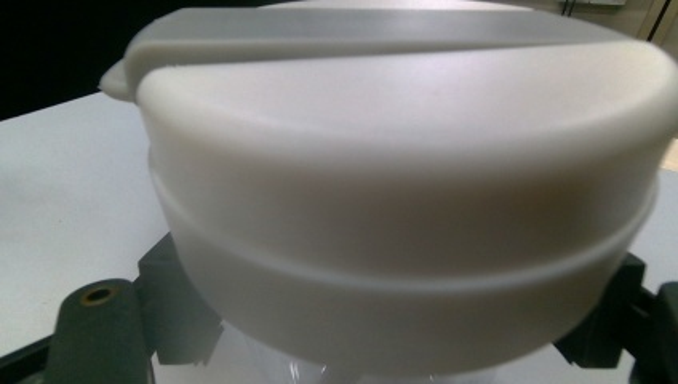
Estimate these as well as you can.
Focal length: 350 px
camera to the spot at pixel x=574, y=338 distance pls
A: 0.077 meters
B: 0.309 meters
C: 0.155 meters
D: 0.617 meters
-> A: 0.077 meters
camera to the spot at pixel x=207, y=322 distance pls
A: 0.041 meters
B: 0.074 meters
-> B: 0.074 meters
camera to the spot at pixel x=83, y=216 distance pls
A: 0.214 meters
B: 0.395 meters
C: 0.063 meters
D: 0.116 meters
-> A: 0.214 meters
